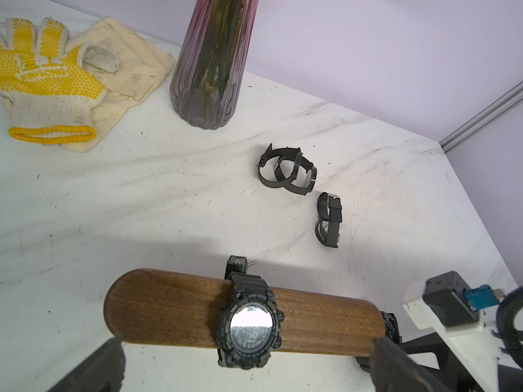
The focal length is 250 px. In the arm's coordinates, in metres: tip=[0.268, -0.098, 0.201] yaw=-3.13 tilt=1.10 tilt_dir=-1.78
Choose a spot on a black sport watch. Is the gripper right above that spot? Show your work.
Black sport watch: at (250, 320)
Going straight down, the gripper lands at: (174, 373)
Error right in the picture ≈ 0.034 m
Error up in the picture ≈ 0.029 m
Picture right, in the arm's axes = (cos(yaw), sin(yaw)) = (cos(-3.13), sin(-3.13)) = (-1.000, -0.012)
Picture up, in the arm's axes = (-sin(yaw), cos(yaw)) = (0.012, -1.000)
Move = error right × picture right + error up × picture up = 0.034 × (-1.000, -0.012) + 0.029 × (0.012, -1.000) = (-0.034, -0.029) m
New position = tip + move = (0.268, -0.098) + (-0.034, -0.029) = (0.234, -0.127) m
Distance to move = √((-0.034)² + (-0.029)²) = 0.045 m
Lined up (within 0.02 m)? 0.045 ≥ 0.02, so no
